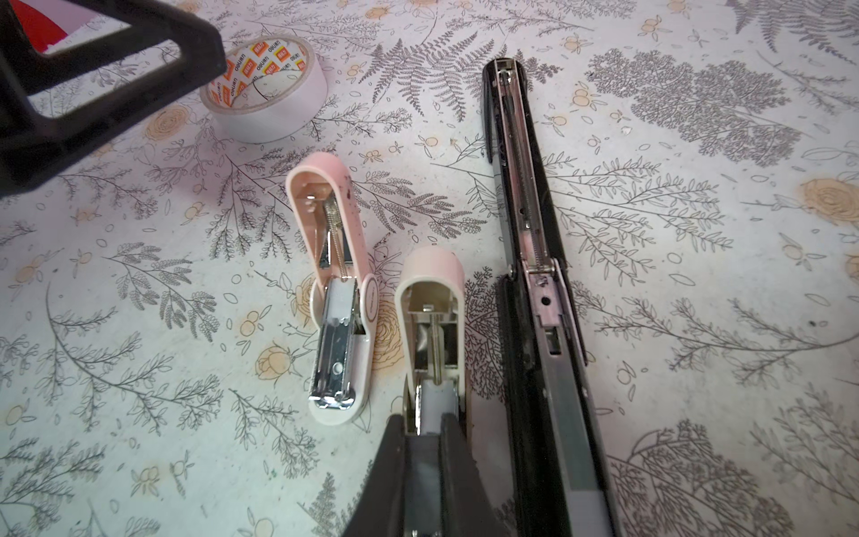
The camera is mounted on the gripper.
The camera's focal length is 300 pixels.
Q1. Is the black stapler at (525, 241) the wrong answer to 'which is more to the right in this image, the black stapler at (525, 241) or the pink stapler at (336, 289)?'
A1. No

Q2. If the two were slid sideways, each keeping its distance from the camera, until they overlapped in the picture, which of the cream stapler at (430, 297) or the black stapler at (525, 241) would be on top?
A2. The cream stapler

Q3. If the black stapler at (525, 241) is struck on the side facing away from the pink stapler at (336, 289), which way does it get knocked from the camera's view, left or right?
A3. Left

